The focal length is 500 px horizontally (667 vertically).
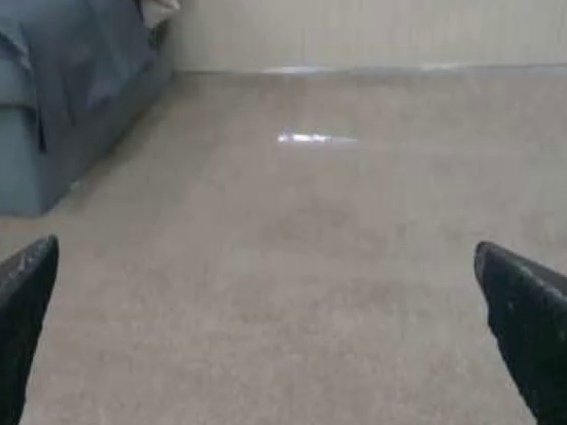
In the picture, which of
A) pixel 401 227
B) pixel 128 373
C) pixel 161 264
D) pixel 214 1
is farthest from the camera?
pixel 214 1

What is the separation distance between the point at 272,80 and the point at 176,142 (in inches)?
16.14

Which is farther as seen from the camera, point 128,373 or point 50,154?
point 50,154

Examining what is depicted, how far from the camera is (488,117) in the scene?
47.27 inches

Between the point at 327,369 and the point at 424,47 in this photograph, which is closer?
the point at 327,369

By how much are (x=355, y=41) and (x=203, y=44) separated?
43.7 centimetres

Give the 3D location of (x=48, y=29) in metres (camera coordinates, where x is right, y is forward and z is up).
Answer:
(-0.404, 0.833, 0.239)

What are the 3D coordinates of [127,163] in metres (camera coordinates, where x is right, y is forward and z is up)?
(-0.331, 1.038, 0.079)

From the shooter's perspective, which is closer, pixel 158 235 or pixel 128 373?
pixel 128 373

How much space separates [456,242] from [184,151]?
555mm

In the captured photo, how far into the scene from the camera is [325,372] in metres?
0.574

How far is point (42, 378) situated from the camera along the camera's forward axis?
55.2 centimetres

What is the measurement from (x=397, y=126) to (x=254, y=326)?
0.655 m

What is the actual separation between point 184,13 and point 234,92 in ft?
0.902

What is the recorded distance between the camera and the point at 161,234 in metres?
0.807

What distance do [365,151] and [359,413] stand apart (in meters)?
0.599

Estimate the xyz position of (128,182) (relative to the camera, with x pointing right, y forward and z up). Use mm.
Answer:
(-307, 966, 45)

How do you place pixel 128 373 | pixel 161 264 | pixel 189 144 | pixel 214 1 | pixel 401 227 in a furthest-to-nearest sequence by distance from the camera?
pixel 214 1, pixel 189 144, pixel 401 227, pixel 161 264, pixel 128 373

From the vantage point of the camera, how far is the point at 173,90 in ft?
4.588

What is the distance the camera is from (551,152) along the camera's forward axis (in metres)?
1.064

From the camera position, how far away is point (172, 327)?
623mm

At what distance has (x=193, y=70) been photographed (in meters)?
1.523

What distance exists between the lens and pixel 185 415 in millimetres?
515
